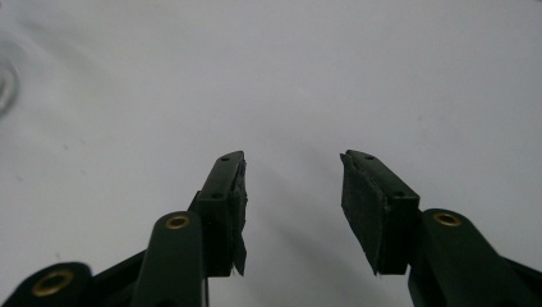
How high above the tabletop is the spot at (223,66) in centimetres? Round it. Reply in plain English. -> Measured up from the tabletop, the spot at (223,66) is at 0 centimeters.
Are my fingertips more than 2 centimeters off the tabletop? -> yes
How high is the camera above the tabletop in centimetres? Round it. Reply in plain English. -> The lens's height over the tabletop is 14 centimeters.
